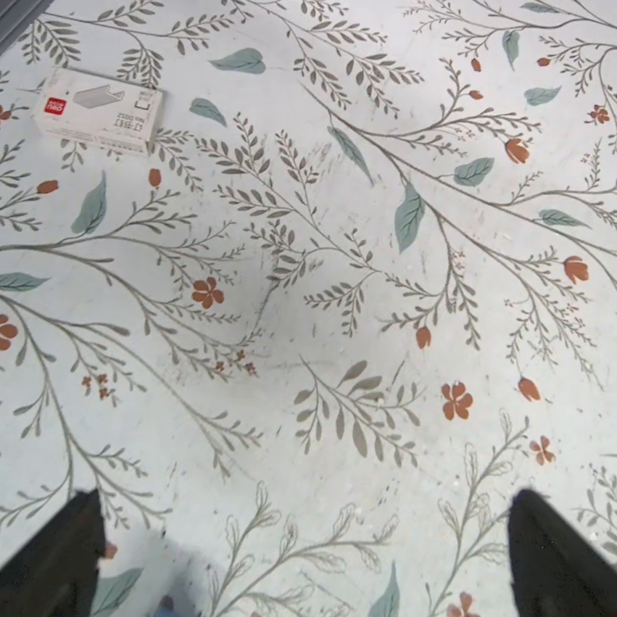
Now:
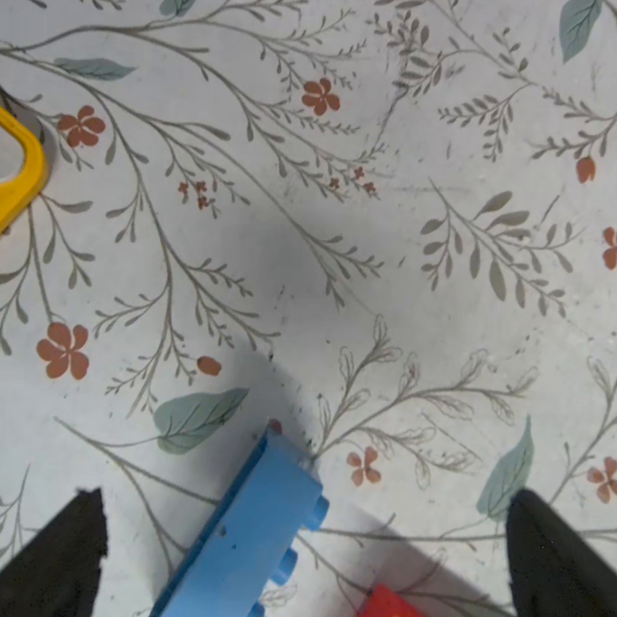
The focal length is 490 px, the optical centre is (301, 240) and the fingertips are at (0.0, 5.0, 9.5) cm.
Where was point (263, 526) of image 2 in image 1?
out of view
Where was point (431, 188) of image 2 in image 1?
[301, 363]
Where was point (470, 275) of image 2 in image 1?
[337, 437]
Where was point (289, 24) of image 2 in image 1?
[181, 234]
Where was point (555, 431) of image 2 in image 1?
[417, 573]
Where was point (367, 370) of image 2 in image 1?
[251, 536]
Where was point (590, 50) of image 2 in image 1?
[419, 242]
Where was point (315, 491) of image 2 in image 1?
out of view
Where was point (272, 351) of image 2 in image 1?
[164, 527]
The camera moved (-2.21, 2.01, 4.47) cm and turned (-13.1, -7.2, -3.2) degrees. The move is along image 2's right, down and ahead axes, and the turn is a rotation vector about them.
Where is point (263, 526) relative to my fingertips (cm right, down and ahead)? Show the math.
Same point in image 1: out of view, so can't triangulate
Depth by eye ~ 13.5 cm
Right of the camera ~ -1.0 cm
Down from the camera ~ 7.4 cm
From the fingertips = (right, down, depth) - fingertips = (-1.0, 7.4, 13.5) - (0.0, 5.0, 9.5) = (-1.0, 2.4, 4.0) cm
If I closed now, would that point be between the fingertips? no
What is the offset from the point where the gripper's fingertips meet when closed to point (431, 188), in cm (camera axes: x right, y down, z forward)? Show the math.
Same point in image 1: (301, 363)
Lens distortion: small
With the camera's turn undone = (301, 363) rotated by (13.1, 7.2, 3.2) degrees = (359, 250)
Parallax in x = 359 - 431 = -72 px
Pixels from centre = 359 - 301 = 58 px
Depth = (focal length * move right - pixels from centre * move ahead) / parallax = (490 * (-2.21) - 58 * 4.47) / (-72) = (-1082.9 - 259.26) / (-72) = -1342.16 / (-72) = 18.6 cm
Right of the camera ~ 5.0 cm
Down from the camera ~ -1.8 cm
From the fingertips = (right, down, depth) - fingertips = (5.0, -1.8, 18.6) - (0.0, 5.0, 9.5) = (5.0, -6.8, 9.1) cm
If I closed now, would that point be between the fingertips? no
